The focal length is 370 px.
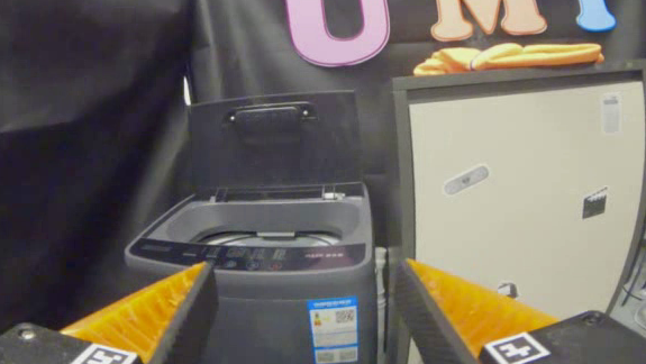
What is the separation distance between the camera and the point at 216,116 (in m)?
0.721

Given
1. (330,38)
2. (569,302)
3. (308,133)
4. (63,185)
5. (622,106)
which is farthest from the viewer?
(330,38)

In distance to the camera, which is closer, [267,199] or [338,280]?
[338,280]

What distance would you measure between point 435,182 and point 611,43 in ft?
2.895

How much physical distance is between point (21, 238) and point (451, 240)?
2.051ft

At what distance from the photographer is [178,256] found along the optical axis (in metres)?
0.513

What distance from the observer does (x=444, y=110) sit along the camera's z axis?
15.32 inches

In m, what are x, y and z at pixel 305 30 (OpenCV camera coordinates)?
(-0.046, -0.452, 0.890)

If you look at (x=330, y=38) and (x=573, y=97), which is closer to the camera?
(x=573, y=97)

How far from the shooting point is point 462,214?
425mm

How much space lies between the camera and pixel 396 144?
42.4 centimetres

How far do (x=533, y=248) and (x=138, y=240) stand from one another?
59.7cm

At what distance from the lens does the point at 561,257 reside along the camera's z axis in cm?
43.0

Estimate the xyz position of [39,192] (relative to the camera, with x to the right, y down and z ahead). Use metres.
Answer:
(-0.451, 0.045, 0.467)

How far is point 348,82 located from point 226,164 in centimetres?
40.3

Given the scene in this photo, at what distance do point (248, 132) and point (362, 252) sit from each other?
0.374 meters

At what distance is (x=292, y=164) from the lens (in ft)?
2.435

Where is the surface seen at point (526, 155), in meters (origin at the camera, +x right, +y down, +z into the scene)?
(0.244, -0.026, 0.395)

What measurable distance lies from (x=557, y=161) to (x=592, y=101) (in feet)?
0.326

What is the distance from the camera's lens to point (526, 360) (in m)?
0.069

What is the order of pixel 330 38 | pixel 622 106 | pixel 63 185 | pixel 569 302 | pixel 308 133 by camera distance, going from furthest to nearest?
1. pixel 330 38
2. pixel 308 133
3. pixel 63 185
4. pixel 569 302
5. pixel 622 106

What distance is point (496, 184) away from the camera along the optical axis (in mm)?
409

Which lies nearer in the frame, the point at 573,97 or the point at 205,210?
the point at 573,97
